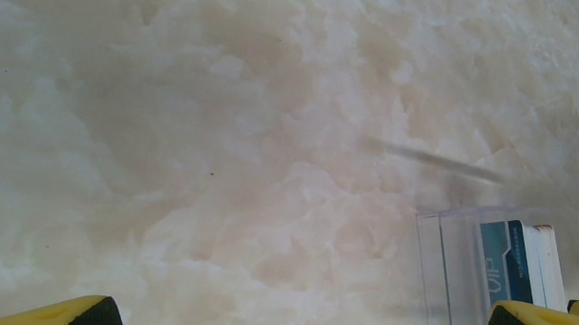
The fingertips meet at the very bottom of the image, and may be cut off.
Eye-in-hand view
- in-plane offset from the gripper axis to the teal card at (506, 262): Right: 5.1 inches, down: 3.1 inches.
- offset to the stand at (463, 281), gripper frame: Right: 4.6 inches, down: 4.4 inches, forward: 5.5 inches.
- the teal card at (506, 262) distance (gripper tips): 7.6 inches.
